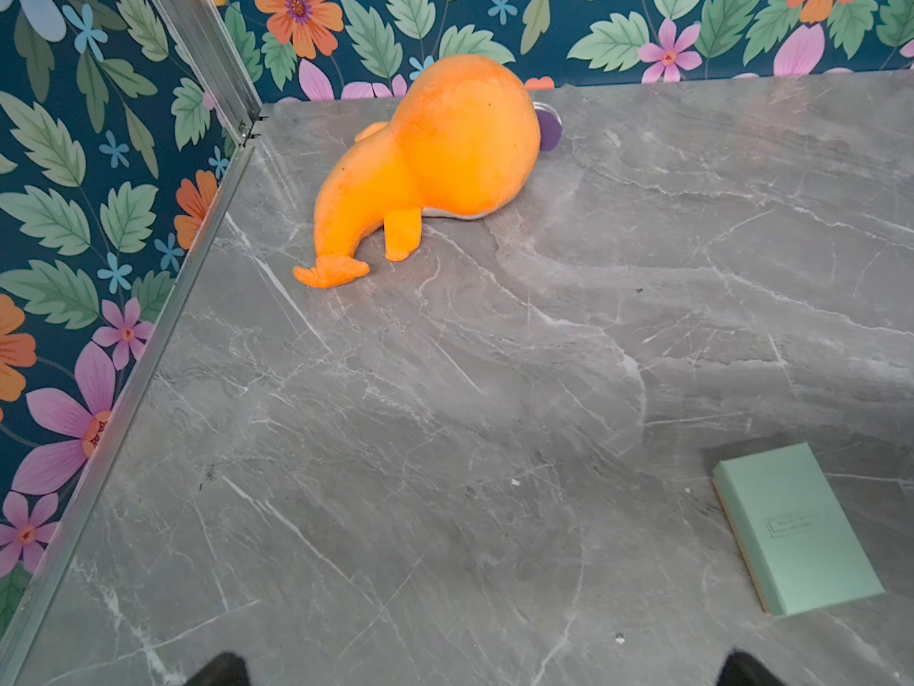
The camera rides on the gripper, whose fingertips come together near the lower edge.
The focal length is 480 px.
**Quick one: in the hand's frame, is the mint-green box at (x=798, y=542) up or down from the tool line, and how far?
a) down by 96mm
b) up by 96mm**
a) down by 96mm

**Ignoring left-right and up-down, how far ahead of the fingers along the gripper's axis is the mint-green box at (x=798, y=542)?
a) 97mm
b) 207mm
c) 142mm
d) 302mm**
c) 142mm

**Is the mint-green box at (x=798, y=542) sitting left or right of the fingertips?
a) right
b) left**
a) right

